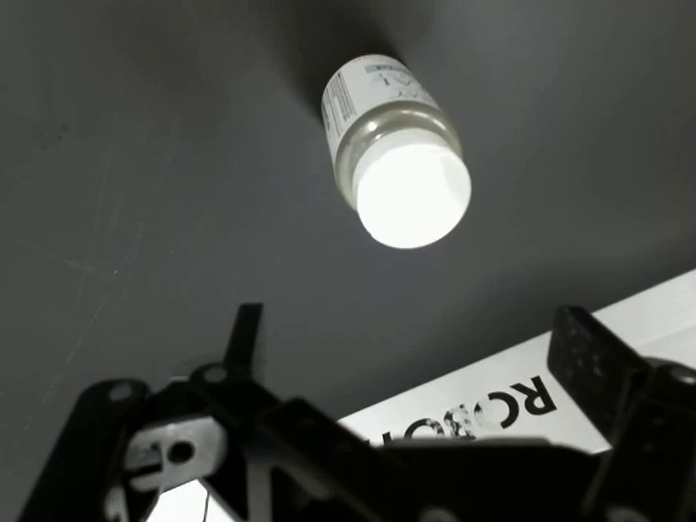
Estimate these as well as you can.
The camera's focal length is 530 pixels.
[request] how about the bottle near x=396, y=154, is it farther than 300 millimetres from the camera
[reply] No
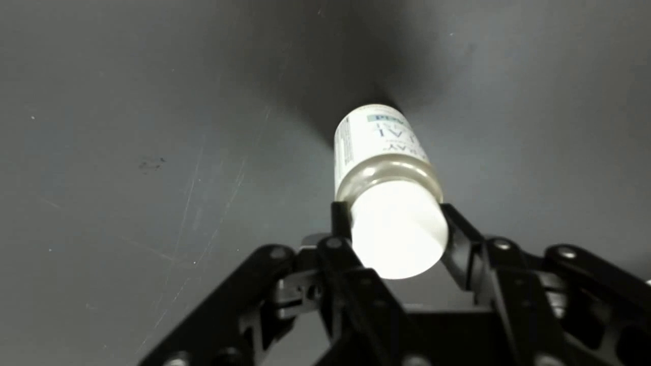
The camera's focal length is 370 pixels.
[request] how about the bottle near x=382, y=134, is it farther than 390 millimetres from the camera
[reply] No
